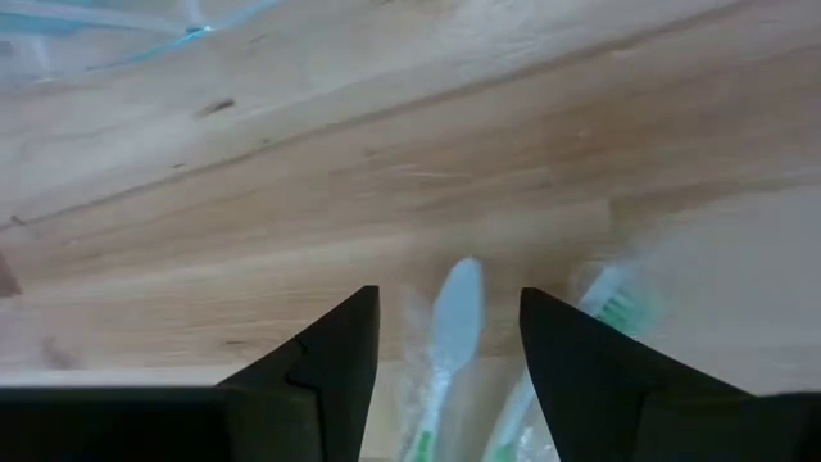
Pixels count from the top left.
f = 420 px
1. Robot, how far are your fingertips from the pale brush handle located at (452, 320)? Reply in plain English.
Straight-line range from the fingertips to the pale brush handle located at (452, 320): 2.0 centimetres.
